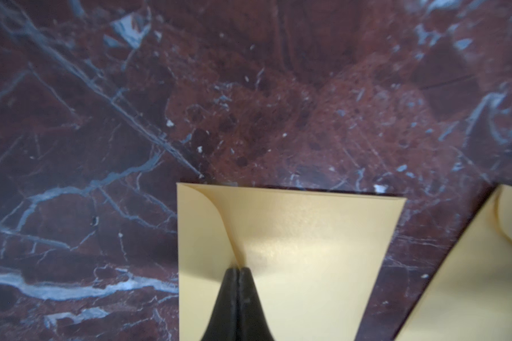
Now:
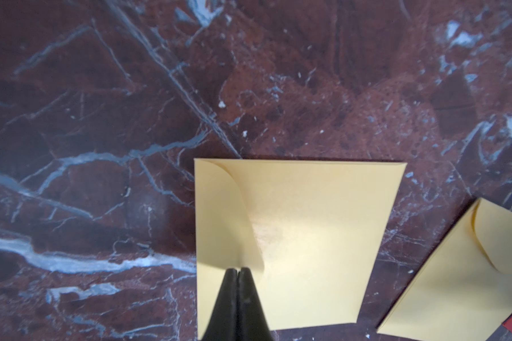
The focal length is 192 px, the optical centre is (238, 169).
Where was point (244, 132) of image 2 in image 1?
[199, 148]
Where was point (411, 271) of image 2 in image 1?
[425, 276]
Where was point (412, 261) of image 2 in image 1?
[425, 265]
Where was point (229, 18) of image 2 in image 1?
[159, 34]
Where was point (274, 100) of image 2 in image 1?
[224, 110]
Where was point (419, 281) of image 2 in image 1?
[437, 286]
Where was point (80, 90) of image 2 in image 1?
[33, 132]
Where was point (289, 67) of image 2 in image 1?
[233, 73]
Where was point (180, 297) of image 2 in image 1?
[167, 317]
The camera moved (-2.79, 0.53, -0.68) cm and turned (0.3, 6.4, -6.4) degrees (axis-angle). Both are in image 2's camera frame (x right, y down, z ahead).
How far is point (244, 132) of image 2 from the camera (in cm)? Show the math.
Match in image 1: (199, 148)
Lens distortion: small
Without the rotation = (199, 148) rotated by (-0.3, -6.4, 6.4) degrees = (179, 143)
Shift in x = 179 - 244 = -65 px
Pixels from centre = 179 - 238 = -59 px
Depth = (focal length * move right - pixels from centre * move ahead) / shift = (192 * (-2.79) - (-59) * (-0.68)) / (-65) = (-535.68 - 40.12) / (-65) = -575.8 / (-65) = 8.9 cm
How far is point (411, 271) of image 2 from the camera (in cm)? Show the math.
Match in image 1: (425, 276)
Lens distortion: small, but non-square pixels can throw off triangulation
Depth by eye ~ 12.8 cm
